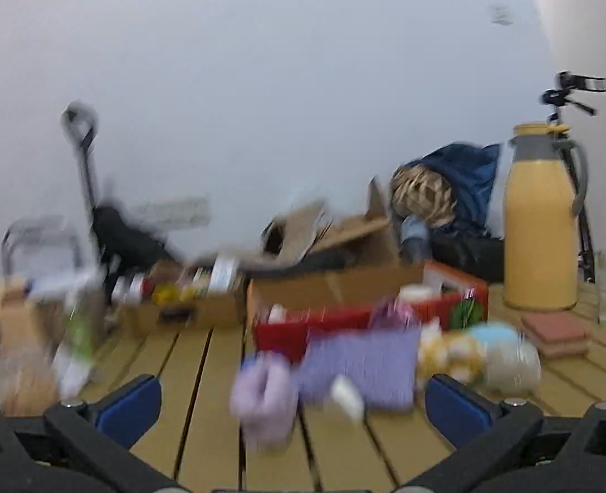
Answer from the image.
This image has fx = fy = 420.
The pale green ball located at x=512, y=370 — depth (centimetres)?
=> It's roughly 36.0 centimetres from the lens.
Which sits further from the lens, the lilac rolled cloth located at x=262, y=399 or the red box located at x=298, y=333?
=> The red box.
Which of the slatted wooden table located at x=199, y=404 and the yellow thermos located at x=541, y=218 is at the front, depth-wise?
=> The slatted wooden table is nearer the lens.
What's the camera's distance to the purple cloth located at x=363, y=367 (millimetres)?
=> Its depth is about 405 millimetres.
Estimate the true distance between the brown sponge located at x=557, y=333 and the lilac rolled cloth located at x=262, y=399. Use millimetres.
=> About 364 millimetres apart.
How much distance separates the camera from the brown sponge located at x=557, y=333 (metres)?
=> About 0.438 metres.
